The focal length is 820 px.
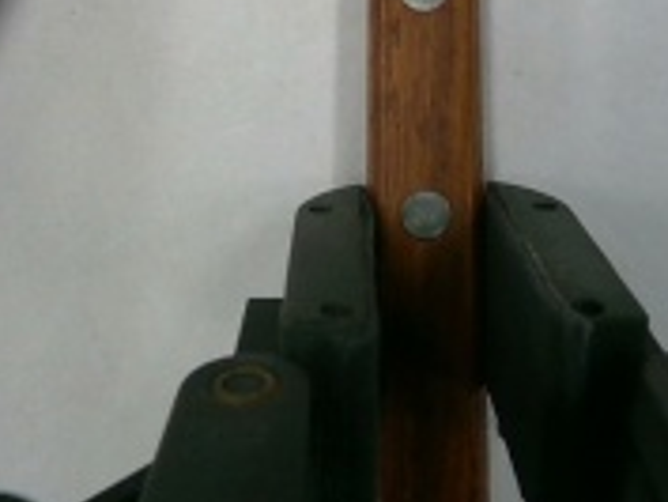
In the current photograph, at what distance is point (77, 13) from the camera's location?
10.8 cm

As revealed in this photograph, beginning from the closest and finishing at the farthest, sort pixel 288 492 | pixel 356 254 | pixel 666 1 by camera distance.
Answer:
pixel 288 492 → pixel 356 254 → pixel 666 1

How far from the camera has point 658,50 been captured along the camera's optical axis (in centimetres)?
10.3

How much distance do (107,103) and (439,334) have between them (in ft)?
0.179

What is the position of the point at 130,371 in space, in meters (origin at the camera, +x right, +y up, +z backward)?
(-0.028, -0.016, -0.115)

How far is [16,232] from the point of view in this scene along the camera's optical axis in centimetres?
11.3

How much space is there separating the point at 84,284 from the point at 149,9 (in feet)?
0.126

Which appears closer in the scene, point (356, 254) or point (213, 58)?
point (356, 254)

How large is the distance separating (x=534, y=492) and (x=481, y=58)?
0.155 feet

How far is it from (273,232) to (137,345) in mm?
25

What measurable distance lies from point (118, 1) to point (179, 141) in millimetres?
20

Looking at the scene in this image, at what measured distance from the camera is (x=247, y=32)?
0.106 metres

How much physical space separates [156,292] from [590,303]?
0.063 metres

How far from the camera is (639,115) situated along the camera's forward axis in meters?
0.104

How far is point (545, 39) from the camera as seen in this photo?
0.340 ft

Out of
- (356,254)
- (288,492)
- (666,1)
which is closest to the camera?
(288,492)

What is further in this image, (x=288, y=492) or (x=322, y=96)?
(x=322, y=96)

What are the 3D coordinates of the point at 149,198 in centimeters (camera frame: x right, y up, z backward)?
(-2.5, 0.7, -11.1)

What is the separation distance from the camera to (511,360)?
0.081 meters

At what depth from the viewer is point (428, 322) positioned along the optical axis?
8.9cm

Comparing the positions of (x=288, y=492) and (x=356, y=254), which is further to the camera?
(x=356, y=254)

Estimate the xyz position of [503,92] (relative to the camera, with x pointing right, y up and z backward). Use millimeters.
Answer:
(22, 21, -105)

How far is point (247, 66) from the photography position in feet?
0.352
